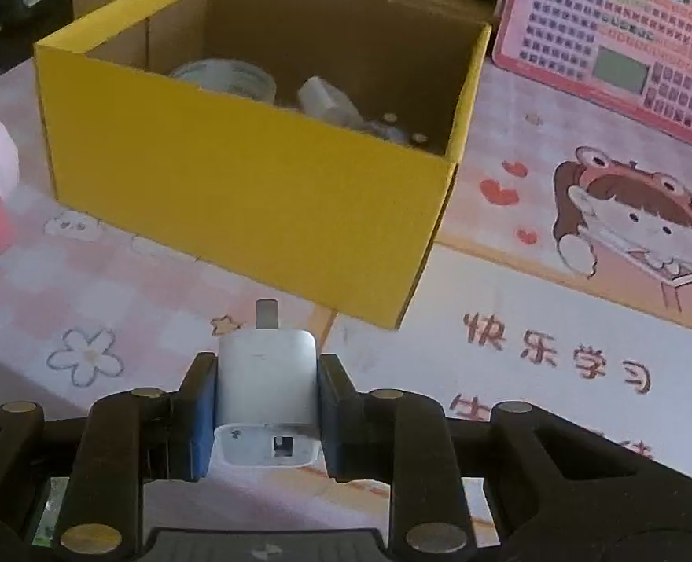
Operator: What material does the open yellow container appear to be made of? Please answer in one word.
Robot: Cardboard
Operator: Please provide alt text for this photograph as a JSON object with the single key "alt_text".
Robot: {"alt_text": "A black robotic gripper holds a small white plug in front of an open yellow box on a pale, cartoon-printed table cover."}
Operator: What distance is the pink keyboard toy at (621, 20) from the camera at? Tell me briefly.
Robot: Depth: 59.2 cm.
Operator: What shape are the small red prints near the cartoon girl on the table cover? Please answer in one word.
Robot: Hearts
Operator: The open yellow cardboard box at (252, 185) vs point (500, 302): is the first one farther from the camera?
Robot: no
